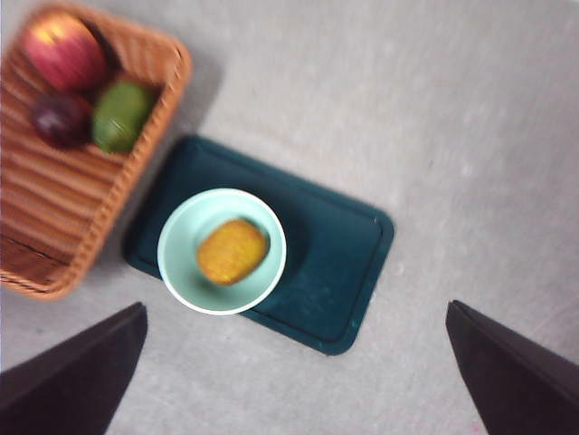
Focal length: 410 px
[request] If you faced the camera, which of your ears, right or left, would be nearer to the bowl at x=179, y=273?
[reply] Right.
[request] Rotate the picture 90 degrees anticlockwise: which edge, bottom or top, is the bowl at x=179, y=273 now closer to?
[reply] Bottom.
